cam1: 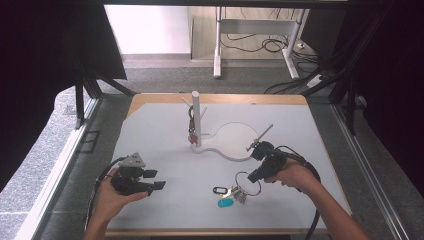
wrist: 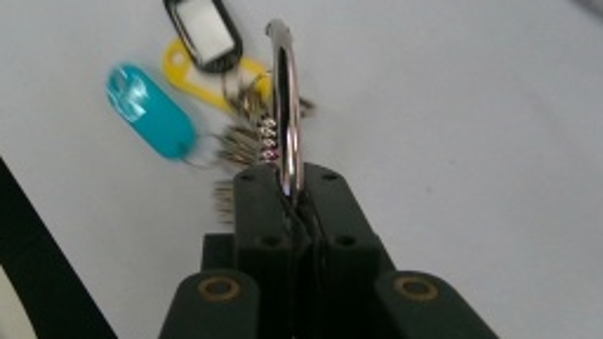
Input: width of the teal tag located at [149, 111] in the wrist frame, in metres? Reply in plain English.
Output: A grasp on the teal tag located at [149, 111] in the wrist frame requires a jaw opening of about 0.020 meters.
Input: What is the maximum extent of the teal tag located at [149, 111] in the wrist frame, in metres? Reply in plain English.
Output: Along its longest axis, the teal tag located at [149, 111] in the wrist frame measures 0.049 meters.
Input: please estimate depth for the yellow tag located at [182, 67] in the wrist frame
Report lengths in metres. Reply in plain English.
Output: The distance from the camera to the yellow tag located at [182, 67] in the wrist frame is 0.211 meters.
